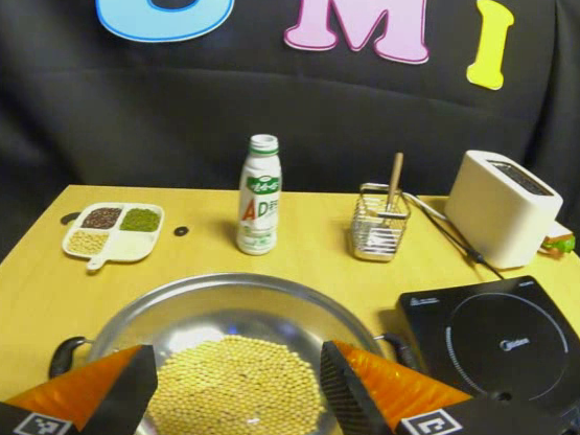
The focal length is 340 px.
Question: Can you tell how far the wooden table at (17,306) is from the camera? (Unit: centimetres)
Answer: About 34.1 centimetres.

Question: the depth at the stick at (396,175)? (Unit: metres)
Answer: 0.562 metres, roughly.

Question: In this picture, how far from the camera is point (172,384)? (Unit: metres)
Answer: Point (172,384) sits about 0.311 metres away.

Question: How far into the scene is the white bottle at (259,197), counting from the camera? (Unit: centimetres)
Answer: Its depth is about 47.2 centimetres.

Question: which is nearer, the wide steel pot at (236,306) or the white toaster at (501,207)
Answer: The wide steel pot is in front.

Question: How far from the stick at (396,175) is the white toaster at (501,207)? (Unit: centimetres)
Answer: Approximately 20.5 centimetres.

